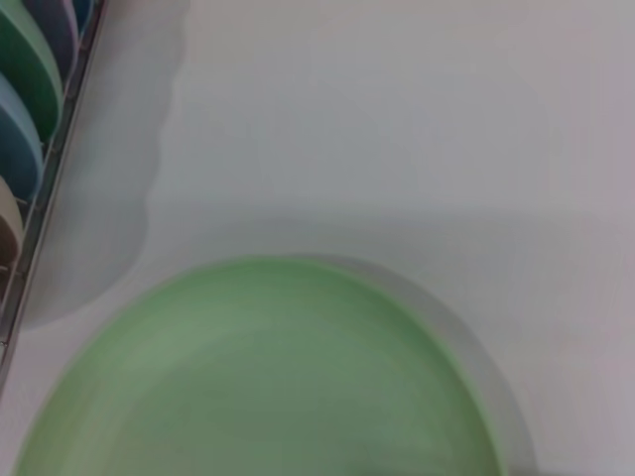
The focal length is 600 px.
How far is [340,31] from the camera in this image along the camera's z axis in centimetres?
30.1

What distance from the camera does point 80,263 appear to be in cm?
29.2

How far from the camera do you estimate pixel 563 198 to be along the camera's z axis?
243mm

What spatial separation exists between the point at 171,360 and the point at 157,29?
0.187 meters

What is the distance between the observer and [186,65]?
0.319 meters

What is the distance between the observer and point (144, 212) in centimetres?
29.3

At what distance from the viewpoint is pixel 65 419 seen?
25.1cm

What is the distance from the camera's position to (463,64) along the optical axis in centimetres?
27.6

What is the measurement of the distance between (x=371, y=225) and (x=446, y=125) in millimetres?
57

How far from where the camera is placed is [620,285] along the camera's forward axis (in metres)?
0.228

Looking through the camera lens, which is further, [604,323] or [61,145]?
[61,145]

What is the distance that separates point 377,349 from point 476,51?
0.473 feet

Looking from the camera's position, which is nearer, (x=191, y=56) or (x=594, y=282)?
(x=594, y=282)

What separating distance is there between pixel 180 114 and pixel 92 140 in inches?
1.98

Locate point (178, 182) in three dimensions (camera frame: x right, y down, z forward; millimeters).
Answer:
(-71, -28, 294)

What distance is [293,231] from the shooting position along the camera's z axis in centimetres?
26.8

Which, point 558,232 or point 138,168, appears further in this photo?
point 138,168

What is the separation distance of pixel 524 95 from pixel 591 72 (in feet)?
0.094

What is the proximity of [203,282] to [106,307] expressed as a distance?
0.197 ft

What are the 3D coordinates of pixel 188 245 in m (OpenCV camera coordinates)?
(-0.063, 0.003, 0.280)

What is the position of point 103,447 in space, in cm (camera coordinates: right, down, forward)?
(-9.2, 8.7, 25.2)
